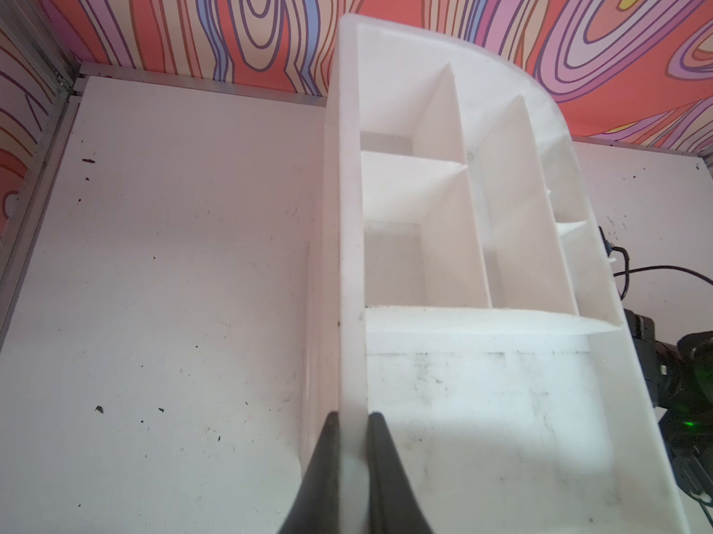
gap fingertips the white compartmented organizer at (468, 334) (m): 0.092
